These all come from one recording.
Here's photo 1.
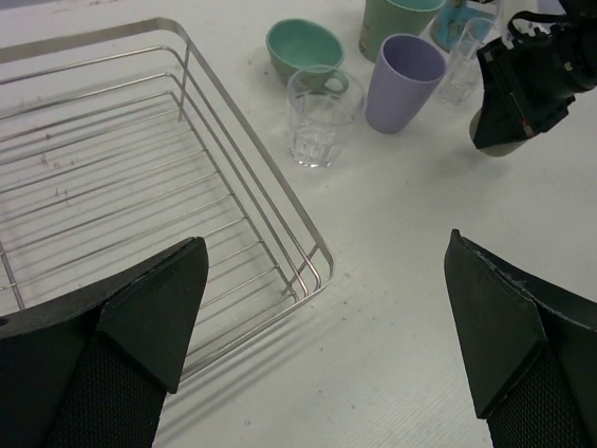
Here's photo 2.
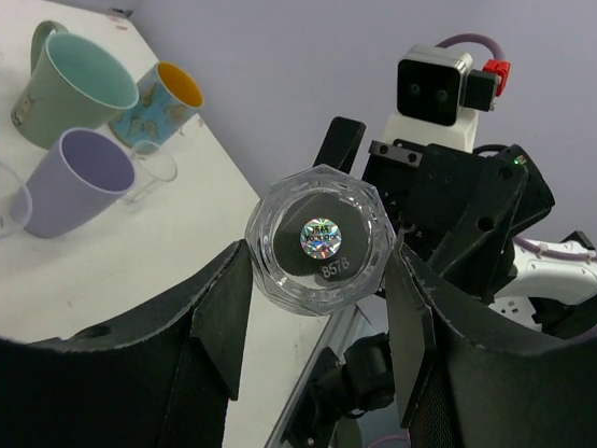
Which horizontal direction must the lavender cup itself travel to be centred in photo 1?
left
